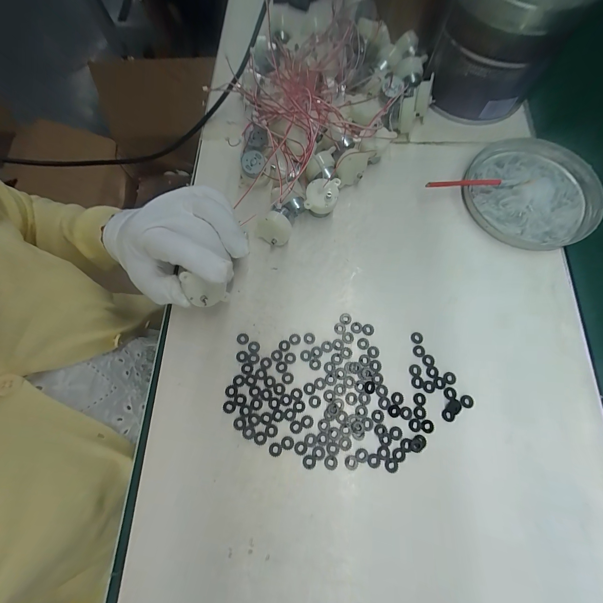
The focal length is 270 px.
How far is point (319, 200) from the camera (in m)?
0.257
